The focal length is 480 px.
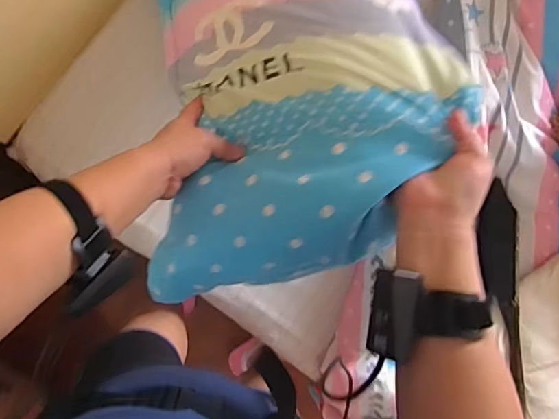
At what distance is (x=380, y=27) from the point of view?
1.655ft

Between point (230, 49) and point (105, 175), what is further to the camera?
point (230, 49)

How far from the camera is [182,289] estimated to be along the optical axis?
1.715 ft

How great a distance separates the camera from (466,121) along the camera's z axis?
447 mm

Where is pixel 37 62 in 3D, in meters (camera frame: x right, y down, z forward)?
(-0.370, -0.225, 0.691)

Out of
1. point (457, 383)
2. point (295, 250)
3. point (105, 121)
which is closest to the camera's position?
point (457, 383)

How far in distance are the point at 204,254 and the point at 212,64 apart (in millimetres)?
240

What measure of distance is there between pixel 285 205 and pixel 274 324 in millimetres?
454

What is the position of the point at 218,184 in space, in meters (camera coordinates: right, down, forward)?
(-0.063, -0.026, 0.489)

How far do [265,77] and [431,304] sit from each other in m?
0.274

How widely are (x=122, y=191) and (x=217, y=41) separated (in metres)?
0.278

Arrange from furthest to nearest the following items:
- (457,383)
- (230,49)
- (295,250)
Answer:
(230,49) > (295,250) > (457,383)

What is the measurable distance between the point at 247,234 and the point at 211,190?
0.201ft

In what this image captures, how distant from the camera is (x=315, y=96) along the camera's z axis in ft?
1.532

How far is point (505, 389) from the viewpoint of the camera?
388 mm

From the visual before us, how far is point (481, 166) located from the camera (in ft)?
1.390

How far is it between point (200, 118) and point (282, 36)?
0.131 m

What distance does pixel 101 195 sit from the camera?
0.395 metres

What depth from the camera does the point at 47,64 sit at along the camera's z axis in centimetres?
71.8

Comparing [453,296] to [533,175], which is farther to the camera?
[533,175]

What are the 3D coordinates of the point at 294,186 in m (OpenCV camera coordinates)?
(0.013, -0.022, 0.448)

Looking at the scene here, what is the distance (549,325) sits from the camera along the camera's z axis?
84.7 centimetres

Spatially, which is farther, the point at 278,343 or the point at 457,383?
the point at 278,343
